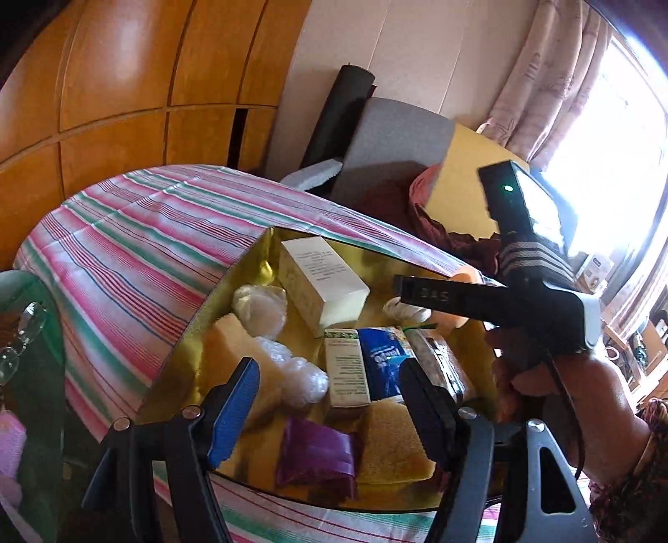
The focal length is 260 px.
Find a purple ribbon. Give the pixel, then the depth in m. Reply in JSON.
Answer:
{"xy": [317, 455], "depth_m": 0.132}

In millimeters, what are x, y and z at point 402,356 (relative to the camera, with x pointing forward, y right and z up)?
(215, 66, -57)

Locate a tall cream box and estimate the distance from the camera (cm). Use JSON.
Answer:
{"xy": [324, 288], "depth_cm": 22.5}

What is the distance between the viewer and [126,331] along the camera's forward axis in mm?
188

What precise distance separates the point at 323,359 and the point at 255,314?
7.2 centimetres

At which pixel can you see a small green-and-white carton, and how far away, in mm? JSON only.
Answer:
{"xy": [347, 368], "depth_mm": 192}

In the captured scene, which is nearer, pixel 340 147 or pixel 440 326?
pixel 440 326

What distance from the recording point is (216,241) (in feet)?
1.096

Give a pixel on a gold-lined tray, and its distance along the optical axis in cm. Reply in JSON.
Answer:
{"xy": [232, 285], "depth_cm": 23.0}

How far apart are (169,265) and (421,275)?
32.1 cm

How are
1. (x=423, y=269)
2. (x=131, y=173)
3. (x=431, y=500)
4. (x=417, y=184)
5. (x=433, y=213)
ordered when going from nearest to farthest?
(x=431, y=500) → (x=423, y=269) → (x=131, y=173) → (x=417, y=184) → (x=433, y=213)

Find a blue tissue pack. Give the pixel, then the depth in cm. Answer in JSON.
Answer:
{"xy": [384, 364], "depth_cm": 20.4}

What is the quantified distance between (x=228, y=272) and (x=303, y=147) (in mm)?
1242

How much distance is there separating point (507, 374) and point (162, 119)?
940 mm

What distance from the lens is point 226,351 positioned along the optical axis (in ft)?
0.467

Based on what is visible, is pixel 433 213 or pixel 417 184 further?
pixel 433 213

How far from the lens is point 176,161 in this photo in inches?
27.27

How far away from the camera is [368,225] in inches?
18.61

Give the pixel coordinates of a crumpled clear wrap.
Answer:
[261, 307]

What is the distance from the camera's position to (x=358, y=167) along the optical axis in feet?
3.089

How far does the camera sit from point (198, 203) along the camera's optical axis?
0.408 meters

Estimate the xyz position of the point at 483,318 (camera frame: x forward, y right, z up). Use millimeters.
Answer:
(117, 82, -14)

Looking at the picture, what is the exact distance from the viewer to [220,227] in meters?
0.360
